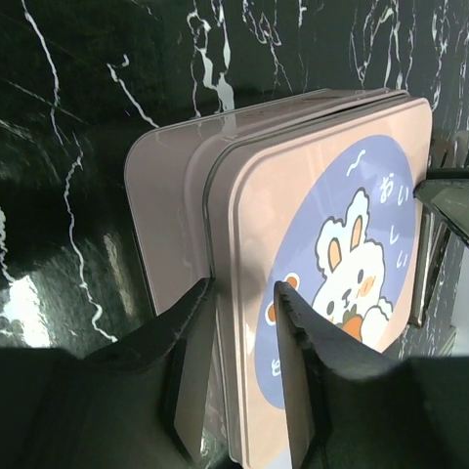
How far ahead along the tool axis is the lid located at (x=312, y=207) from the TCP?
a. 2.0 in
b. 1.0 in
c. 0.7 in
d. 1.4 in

d. 1.4 in

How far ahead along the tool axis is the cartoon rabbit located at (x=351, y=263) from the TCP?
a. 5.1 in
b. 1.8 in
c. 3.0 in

b. 1.8 in

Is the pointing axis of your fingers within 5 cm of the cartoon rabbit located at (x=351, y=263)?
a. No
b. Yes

a. No

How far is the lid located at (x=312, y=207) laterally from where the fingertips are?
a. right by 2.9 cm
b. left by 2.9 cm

a. right by 2.9 cm

